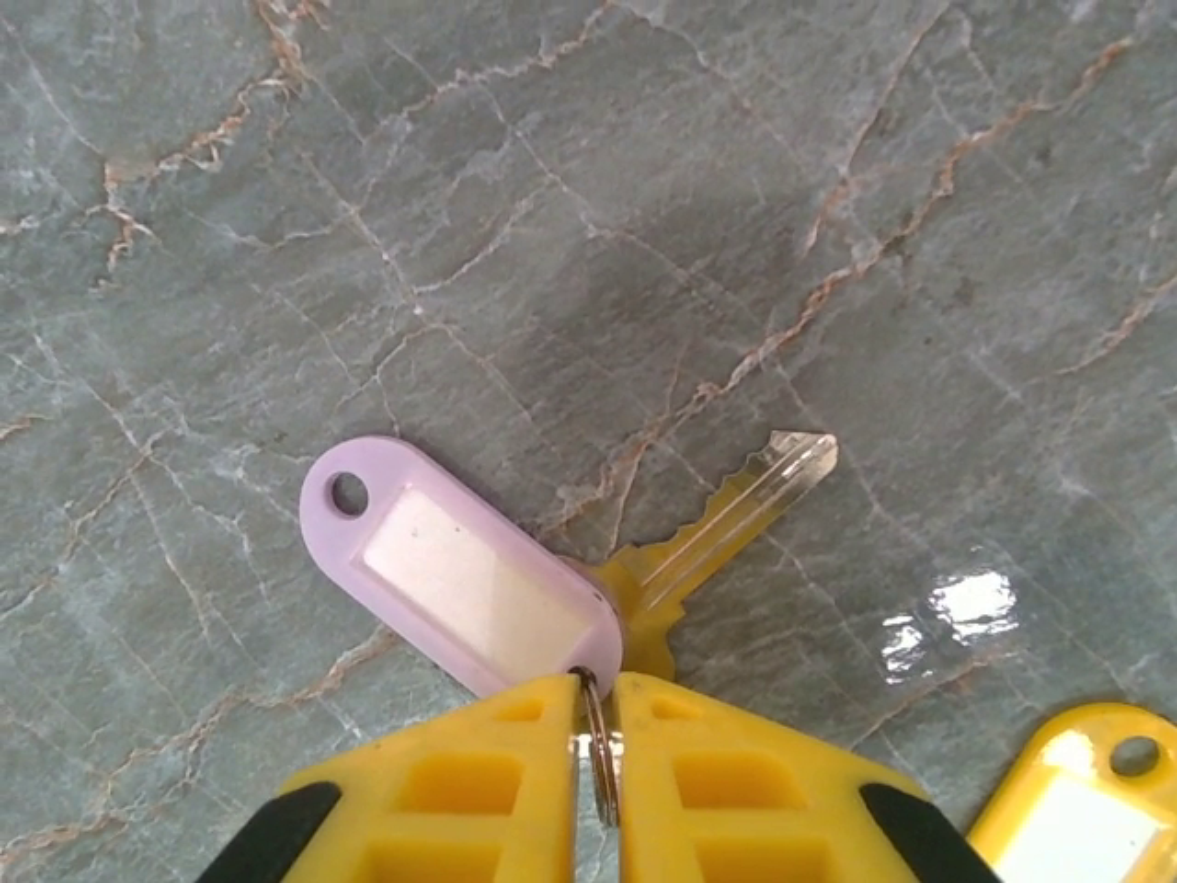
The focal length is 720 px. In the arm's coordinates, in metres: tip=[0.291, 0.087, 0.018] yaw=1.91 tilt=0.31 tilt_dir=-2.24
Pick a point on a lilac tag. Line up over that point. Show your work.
Lilac tag: pixel (460, 571)
Going straight down, the gripper lands at: (604, 685)
Offset right in the image ~ -0.018 m
Offset up in the image ~ 0.017 m
Image right, in the arm's axes = (cos(yaw), sin(yaw)) = (cos(1.91), sin(1.91)) = (-0.333, 0.943)
Image up, in the arm's axes = (-sin(yaw), cos(yaw)) = (-0.943, -0.333)
Move = offset right * image right + offset up * image up = -0.018 * (-0.333, 0.943) + 0.017 * (-0.943, -0.333) = (-0.010, -0.023) m
Goal = tip + move = (0.291, 0.087) + (-0.010, -0.023) = (0.281, 0.064) m
Length of the move = sqrt((-0.010)**2 + (-0.023)**2) = 0.025 m
Lined up to begin with (within 0.02 m)? 0.025 >= 0.02, so no
